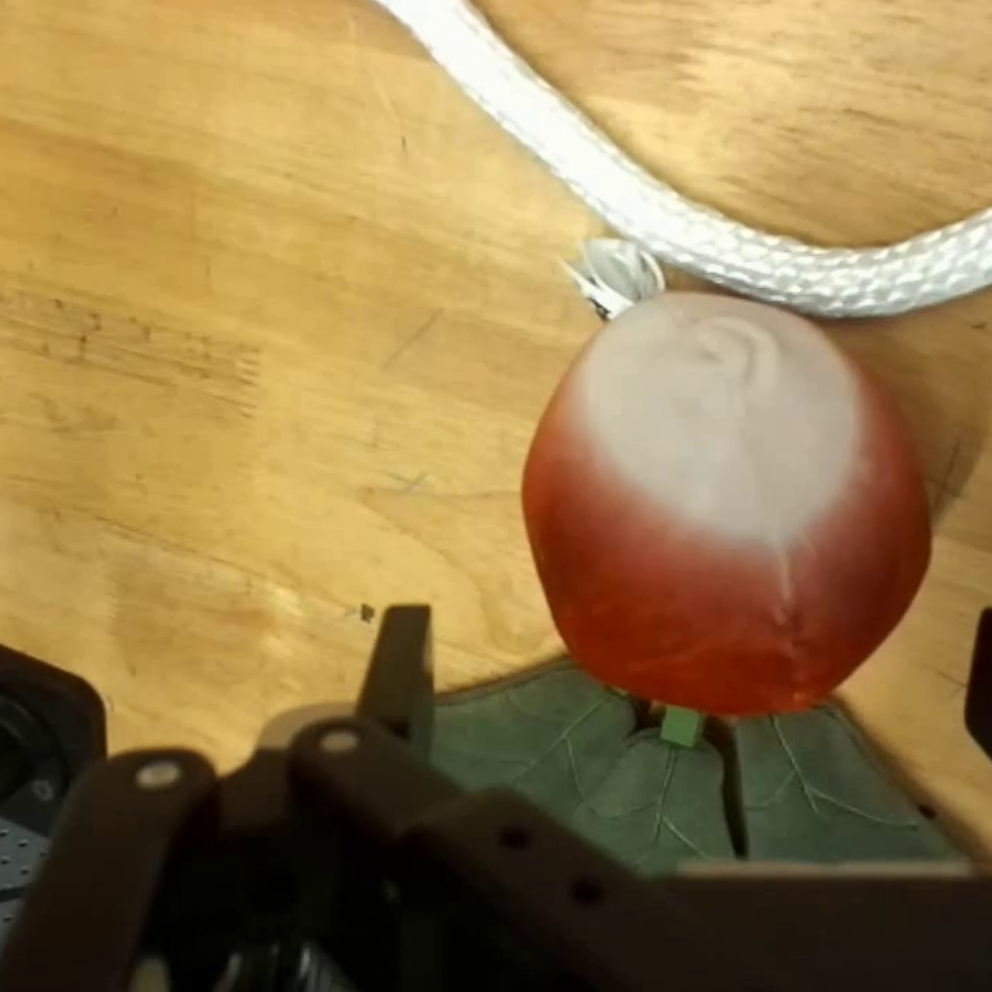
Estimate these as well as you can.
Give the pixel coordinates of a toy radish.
(726, 503)
